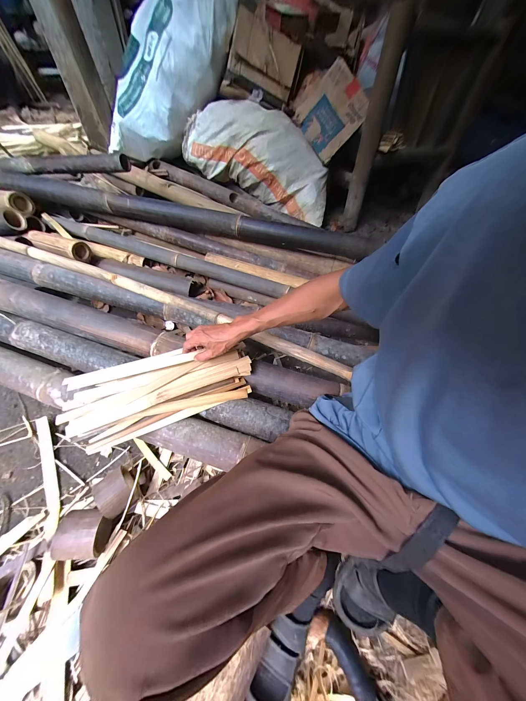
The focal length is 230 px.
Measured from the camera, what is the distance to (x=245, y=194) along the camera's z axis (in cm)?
130.2

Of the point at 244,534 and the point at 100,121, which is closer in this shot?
the point at 244,534

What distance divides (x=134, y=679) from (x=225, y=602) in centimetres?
7.2

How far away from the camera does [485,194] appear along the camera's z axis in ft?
0.49

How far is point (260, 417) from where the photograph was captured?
543 millimetres

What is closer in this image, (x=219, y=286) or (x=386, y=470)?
(x=386, y=470)

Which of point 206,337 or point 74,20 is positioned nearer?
point 206,337

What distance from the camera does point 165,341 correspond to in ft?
2.04

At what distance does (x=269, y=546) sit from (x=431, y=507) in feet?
0.64

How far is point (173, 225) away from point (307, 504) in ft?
3.54

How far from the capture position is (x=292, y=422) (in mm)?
435

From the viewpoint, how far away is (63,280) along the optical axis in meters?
0.74

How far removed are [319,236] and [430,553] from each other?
0.88 meters

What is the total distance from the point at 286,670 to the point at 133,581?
1.362 feet

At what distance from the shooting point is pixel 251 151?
1125mm

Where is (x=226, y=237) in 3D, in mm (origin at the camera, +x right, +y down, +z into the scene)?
(-150, -466, 960)

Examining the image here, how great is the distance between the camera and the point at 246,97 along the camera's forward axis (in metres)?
1.13

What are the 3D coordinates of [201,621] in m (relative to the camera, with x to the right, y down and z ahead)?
(-0.050, 0.217, 0.188)

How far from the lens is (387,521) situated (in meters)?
0.30

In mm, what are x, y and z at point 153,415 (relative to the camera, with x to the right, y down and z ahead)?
(-238, 141, 508)

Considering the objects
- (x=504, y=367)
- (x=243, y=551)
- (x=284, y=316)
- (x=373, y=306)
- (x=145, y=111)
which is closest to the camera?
(x=504, y=367)

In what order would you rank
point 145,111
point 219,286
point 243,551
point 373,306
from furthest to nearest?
point 145,111 > point 219,286 > point 373,306 > point 243,551

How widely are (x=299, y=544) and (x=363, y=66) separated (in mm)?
1839
